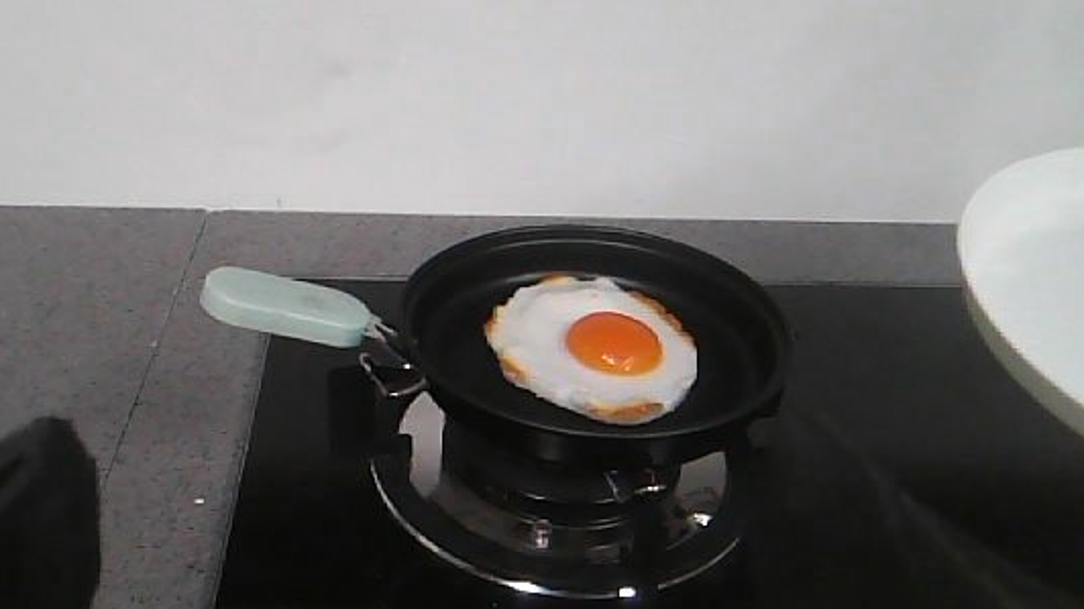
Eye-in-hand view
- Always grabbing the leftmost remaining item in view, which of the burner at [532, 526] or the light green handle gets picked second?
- the burner
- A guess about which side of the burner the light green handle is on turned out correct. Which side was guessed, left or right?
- left
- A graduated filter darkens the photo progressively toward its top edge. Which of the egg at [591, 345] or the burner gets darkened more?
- the egg
